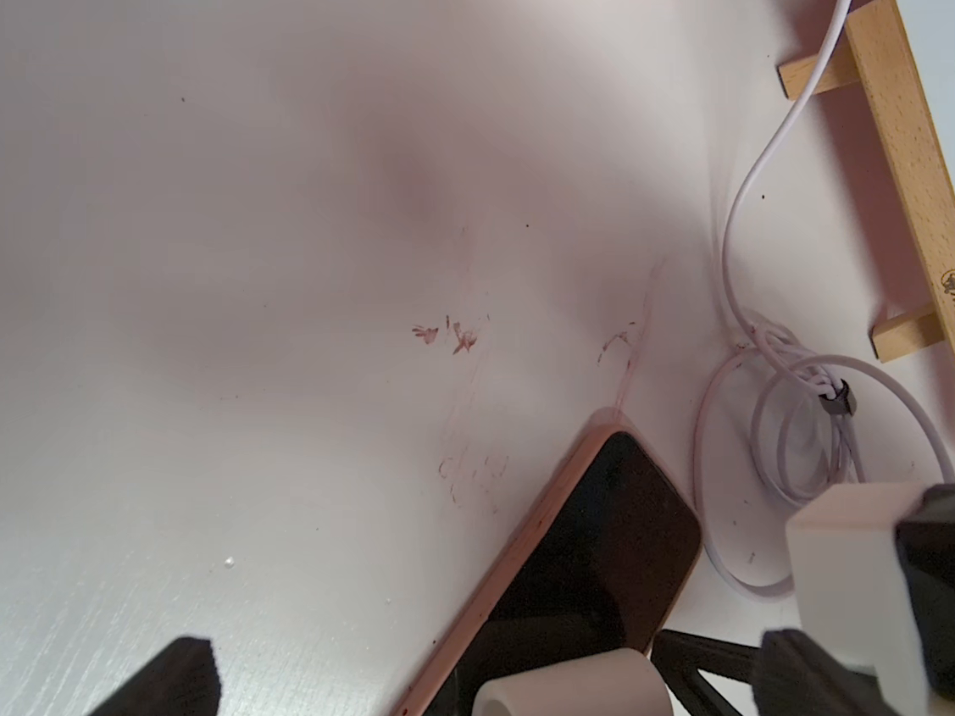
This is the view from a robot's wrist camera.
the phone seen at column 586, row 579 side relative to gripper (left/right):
Right
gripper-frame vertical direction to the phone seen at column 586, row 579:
Down
